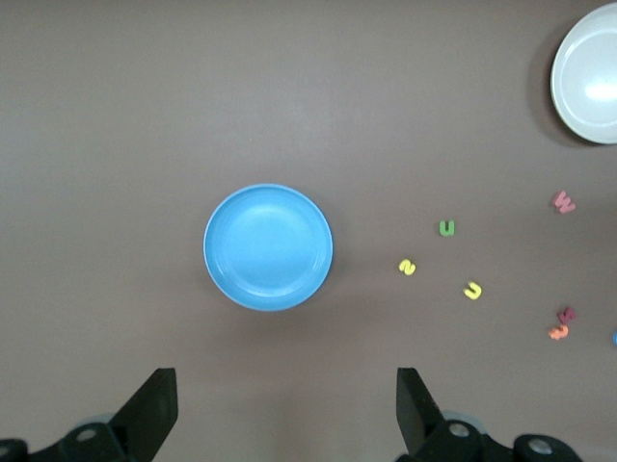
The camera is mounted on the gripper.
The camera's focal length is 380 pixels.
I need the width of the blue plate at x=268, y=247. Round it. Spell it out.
twenty centimetres
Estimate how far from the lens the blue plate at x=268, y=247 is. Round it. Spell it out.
fifty-nine centimetres
